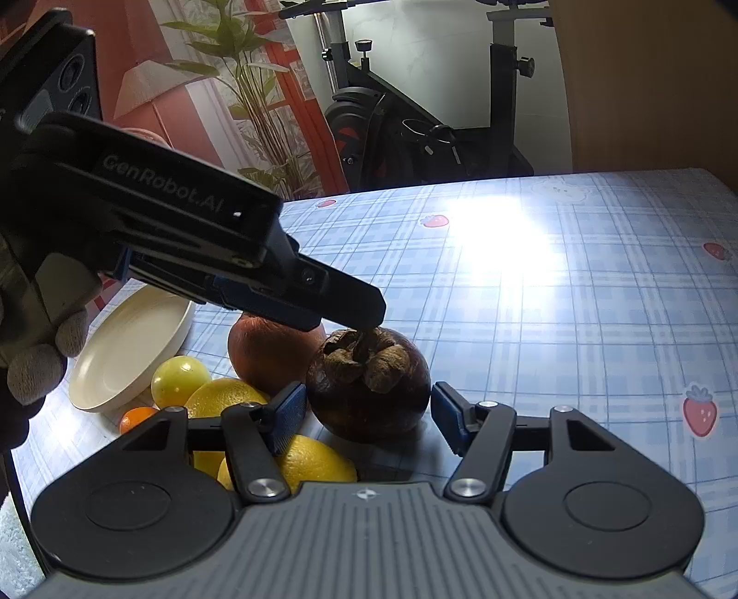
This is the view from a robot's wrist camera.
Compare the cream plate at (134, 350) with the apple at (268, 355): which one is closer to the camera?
The apple

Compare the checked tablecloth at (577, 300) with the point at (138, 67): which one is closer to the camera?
The checked tablecloth at (577, 300)

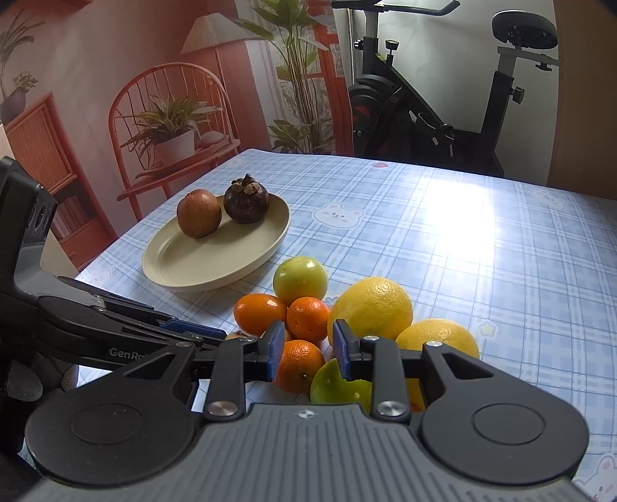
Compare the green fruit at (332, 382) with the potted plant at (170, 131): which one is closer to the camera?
The green fruit

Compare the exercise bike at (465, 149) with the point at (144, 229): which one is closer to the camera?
The point at (144, 229)

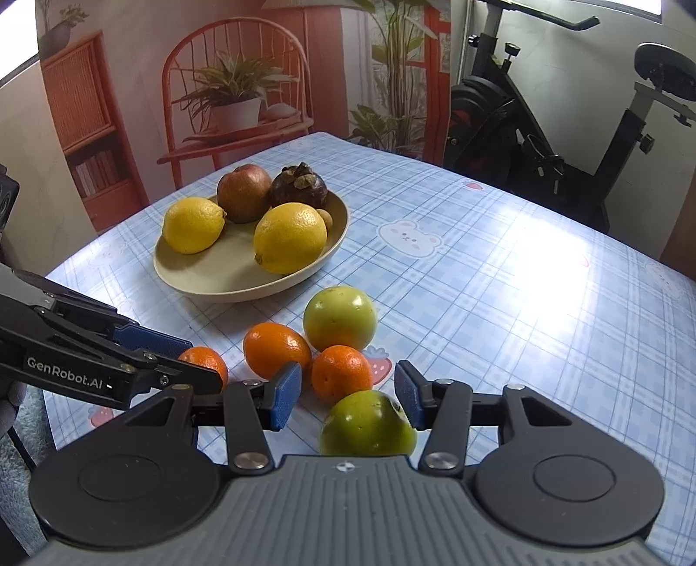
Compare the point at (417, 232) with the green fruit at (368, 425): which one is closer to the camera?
The green fruit at (368, 425)

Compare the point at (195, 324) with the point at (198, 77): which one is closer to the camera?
The point at (195, 324)

